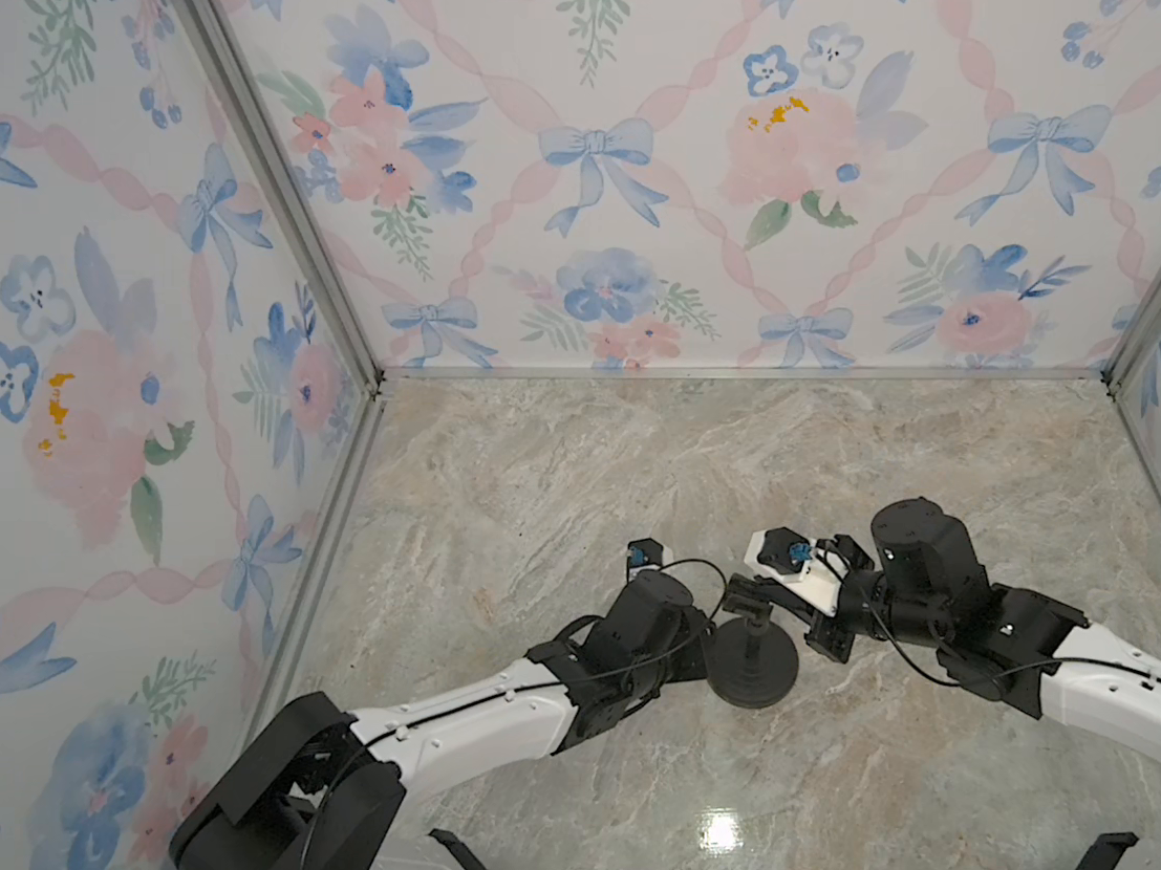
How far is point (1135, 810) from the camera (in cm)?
83.3
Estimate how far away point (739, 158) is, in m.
0.99
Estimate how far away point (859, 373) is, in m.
1.26
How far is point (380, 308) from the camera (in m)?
1.18
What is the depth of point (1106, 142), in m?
0.98
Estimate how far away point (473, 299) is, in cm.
116.6
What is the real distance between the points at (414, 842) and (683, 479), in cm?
59.7
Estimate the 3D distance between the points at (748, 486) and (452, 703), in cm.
62.4
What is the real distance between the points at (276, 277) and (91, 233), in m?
0.36
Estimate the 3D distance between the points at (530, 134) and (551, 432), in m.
0.41
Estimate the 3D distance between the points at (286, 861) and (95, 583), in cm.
42.1
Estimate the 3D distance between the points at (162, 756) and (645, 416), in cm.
70.5
